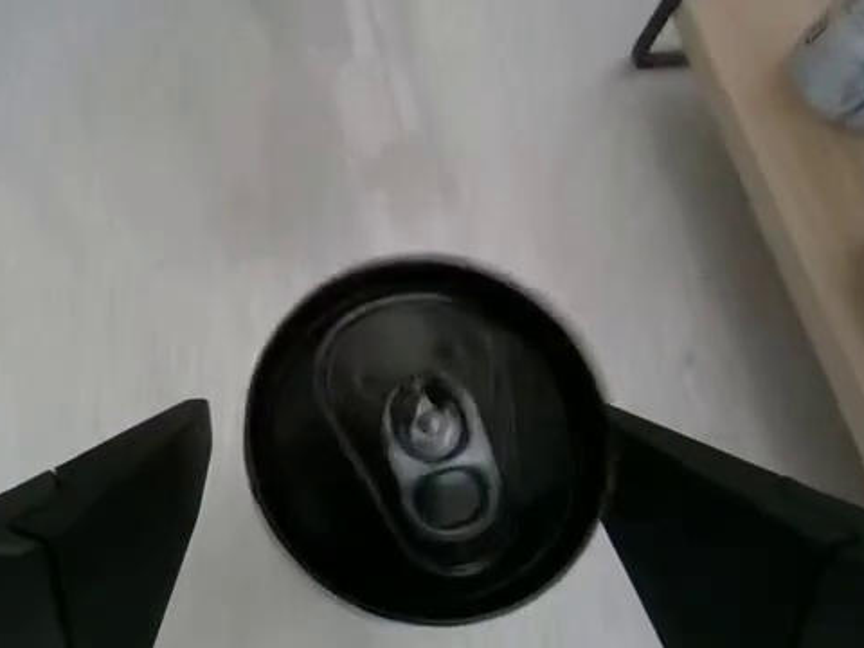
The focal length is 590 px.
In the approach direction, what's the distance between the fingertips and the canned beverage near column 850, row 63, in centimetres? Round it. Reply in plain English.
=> In the pointing direction, the distance still to close between the jaws and the canned beverage near column 850, row 63 is 15 cm.
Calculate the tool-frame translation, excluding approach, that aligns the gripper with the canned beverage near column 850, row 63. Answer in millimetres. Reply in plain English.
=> In the gripper's frame, pointing the fingers straight at the canned beverage near column 850, row 63 calls for a shift of 188 mm to the right and 72 mm up.
